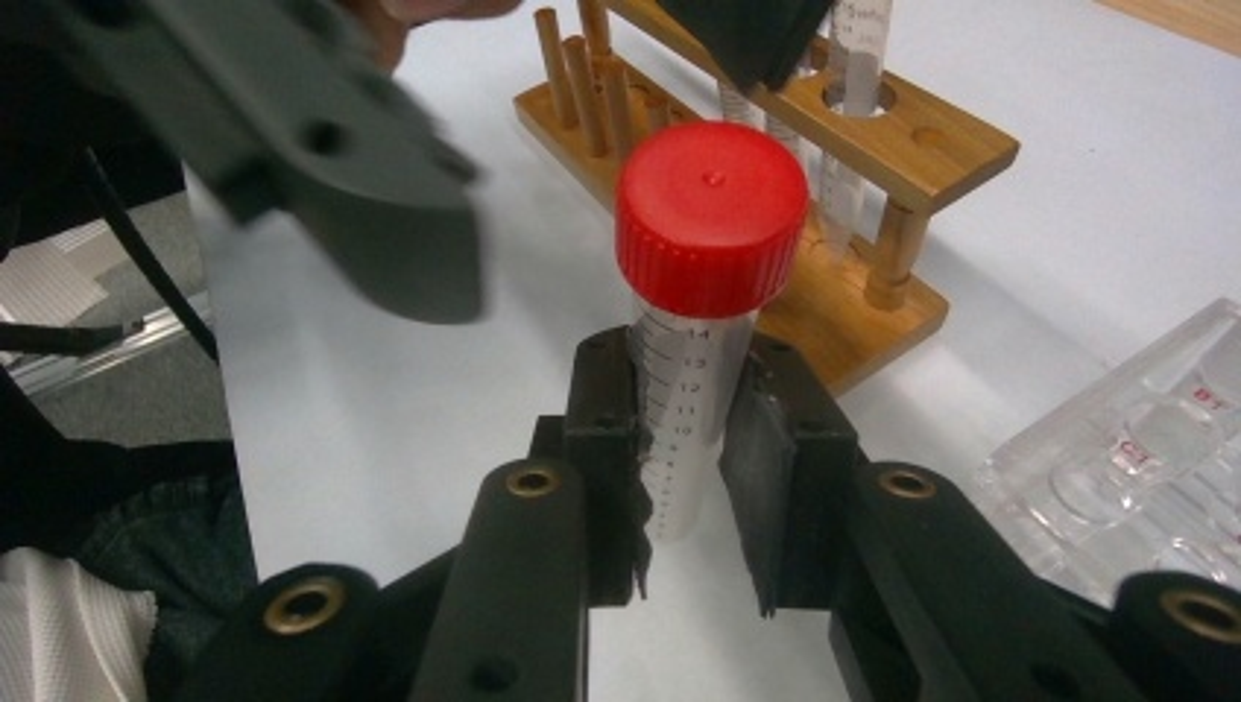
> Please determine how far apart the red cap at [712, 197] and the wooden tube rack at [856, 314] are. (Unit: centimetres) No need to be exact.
20
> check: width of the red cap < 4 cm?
Yes.
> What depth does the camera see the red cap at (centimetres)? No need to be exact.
5
